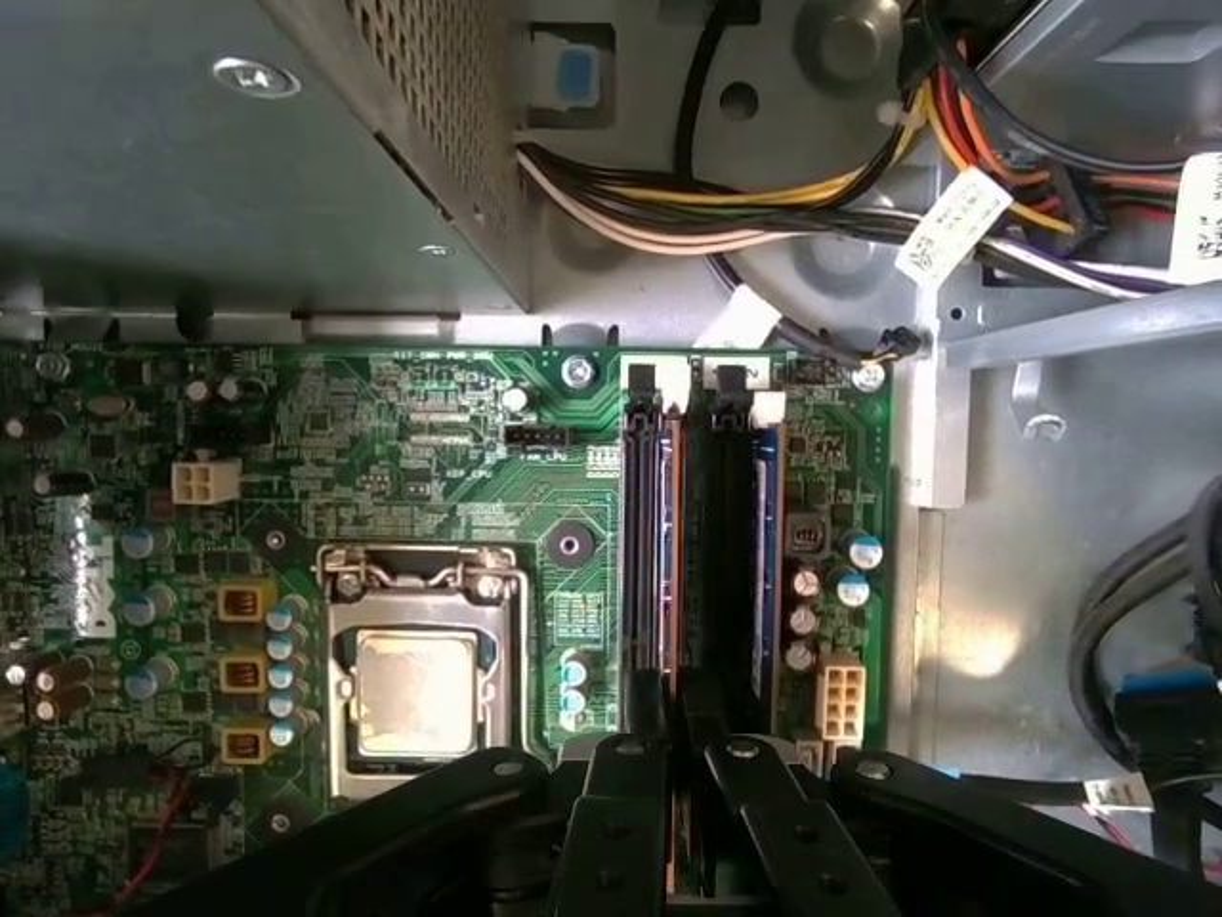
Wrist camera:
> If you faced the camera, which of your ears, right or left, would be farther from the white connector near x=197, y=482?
left
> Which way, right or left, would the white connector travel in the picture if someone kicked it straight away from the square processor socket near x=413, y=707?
left
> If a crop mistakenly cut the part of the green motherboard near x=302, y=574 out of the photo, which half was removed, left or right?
left
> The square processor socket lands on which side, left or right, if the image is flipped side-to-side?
right
